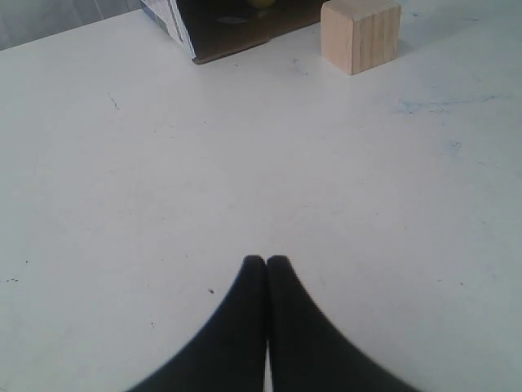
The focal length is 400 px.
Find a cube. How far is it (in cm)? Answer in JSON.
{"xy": [360, 34], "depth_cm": 42.0}
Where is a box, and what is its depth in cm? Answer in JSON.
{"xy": [175, 20], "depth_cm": 47.3}
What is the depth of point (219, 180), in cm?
34.2
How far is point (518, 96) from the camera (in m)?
0.387
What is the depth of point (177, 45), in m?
0.552
